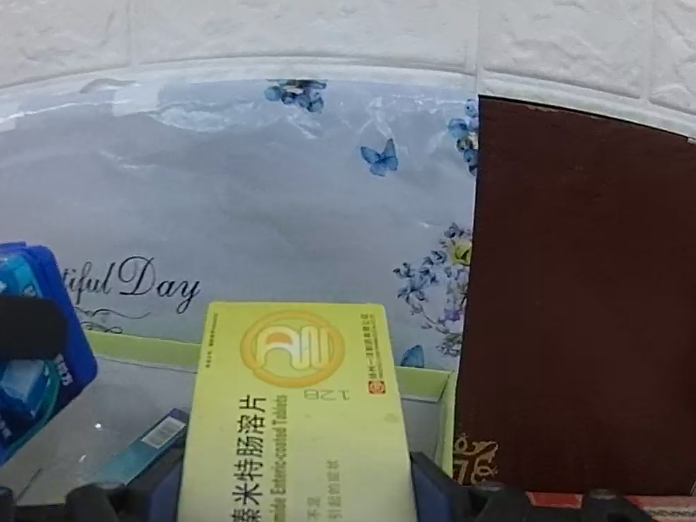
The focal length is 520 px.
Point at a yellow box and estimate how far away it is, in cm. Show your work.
Position in the image: (295, 489)
Edge pixels: (185, 460), (408, 458)
Span in pixels = sqrt((408 - 185)^2 + (460 - 458)^2) = 223 px
Physical span: about 6.0 cm
Depth = focal length * physical span / span in pixels = 520 * 6.0 / 223 = 14.0 cm
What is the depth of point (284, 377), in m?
0.154
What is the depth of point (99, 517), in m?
0.082
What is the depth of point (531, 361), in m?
0.285
